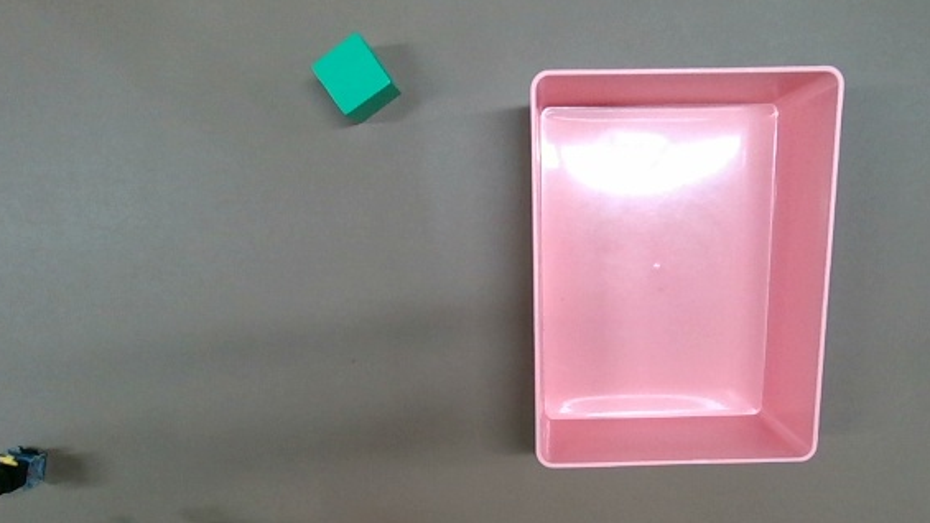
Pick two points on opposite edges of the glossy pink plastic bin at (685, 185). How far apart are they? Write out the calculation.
Real span ≈ 25.3 cm
Opposite edges: (535, 269), (828, 265)
Apparent span = √((828 - 535)² + (269 - 265)²) = 293 px
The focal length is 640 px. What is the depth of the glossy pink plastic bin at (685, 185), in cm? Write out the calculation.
Distance from the camera = focal length · real span / apparent span = 640 · 25.3 / 293 = 55.3 cm
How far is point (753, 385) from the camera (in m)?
0.630
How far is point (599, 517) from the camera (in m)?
0.661
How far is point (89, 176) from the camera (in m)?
0.589
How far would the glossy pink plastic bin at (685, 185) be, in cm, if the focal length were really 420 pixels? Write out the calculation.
Distance from the camera = focal length · real span / apparent span = 420 · 25.3 / 293 = 36.3 cm
